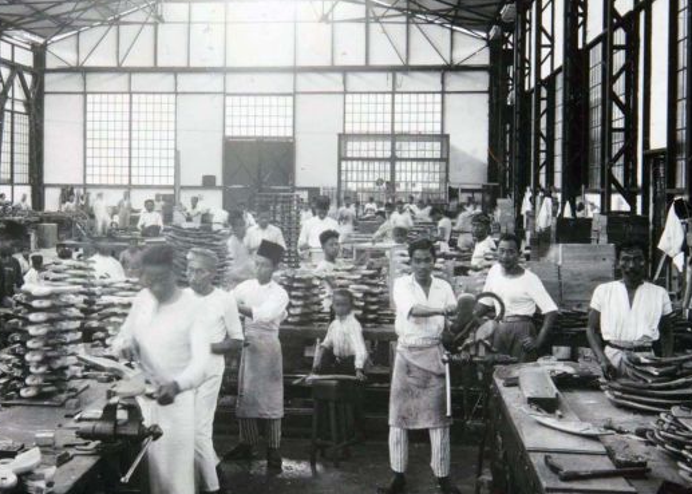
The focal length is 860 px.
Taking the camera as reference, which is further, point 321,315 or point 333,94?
point 333,94

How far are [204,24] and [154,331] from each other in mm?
23740

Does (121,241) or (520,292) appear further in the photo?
(121,241)

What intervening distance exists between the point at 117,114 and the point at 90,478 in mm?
25194

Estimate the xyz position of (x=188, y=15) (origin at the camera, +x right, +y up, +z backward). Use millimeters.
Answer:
(-4976, 7288, -26921)

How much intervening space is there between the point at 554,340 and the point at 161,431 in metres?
5.10

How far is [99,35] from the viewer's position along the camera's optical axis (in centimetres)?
2743

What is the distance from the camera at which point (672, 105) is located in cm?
1140

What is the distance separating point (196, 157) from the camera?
27.5m

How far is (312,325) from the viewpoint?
340 inches

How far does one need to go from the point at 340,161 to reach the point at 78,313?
73.0ft

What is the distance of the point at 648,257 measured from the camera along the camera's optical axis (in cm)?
1183

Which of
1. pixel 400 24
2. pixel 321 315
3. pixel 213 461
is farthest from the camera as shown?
pixel 400 24

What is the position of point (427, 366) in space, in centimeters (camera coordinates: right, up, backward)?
(63, -91, -657)

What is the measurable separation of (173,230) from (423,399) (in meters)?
4.87

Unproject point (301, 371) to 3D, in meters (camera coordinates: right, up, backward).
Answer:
(-0.48, -1.34, -9.16)

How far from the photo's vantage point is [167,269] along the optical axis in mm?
4612

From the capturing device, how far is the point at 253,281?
24.0 feet

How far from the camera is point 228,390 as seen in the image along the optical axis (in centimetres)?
874

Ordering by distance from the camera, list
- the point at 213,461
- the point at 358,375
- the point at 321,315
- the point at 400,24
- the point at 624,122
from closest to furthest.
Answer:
the point at 213,461 → the point at 358,375 → the point at 321,315 → the point at 624,122 → the point at 400,24

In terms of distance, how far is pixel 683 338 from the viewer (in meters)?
7.67

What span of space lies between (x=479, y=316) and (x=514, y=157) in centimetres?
1519
